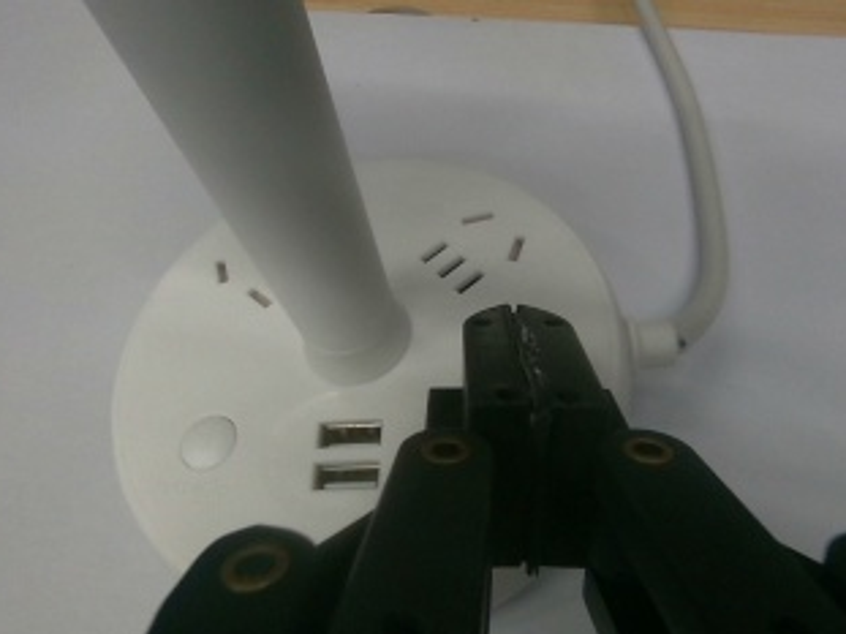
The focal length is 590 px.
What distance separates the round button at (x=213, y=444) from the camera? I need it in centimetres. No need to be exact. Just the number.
12
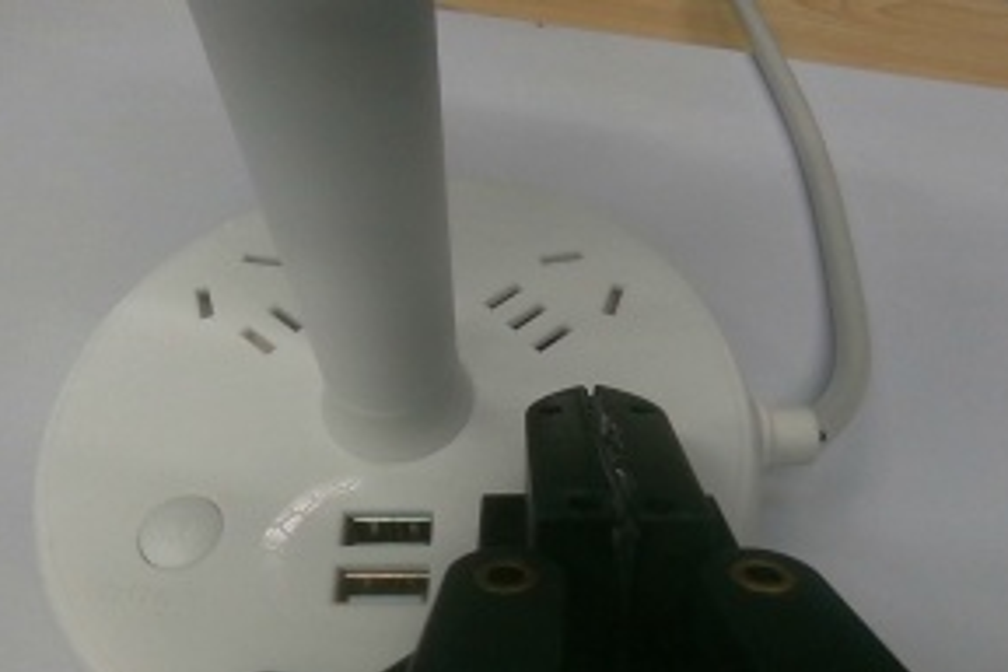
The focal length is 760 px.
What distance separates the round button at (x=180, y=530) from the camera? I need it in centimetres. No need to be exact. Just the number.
11
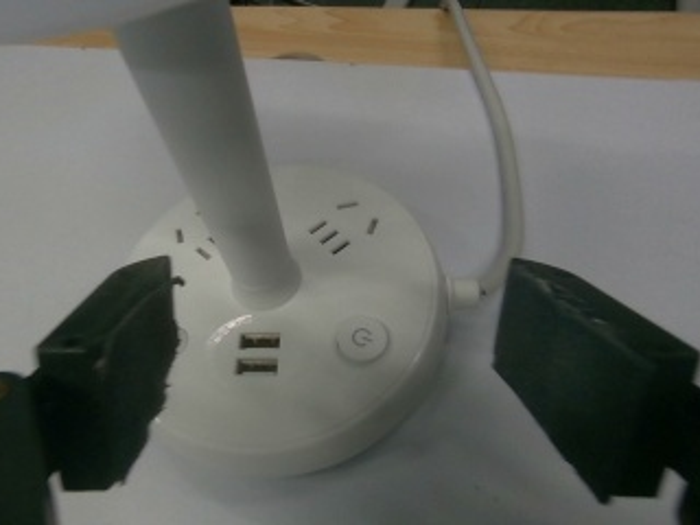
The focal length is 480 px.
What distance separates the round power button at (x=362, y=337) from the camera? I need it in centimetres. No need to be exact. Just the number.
15
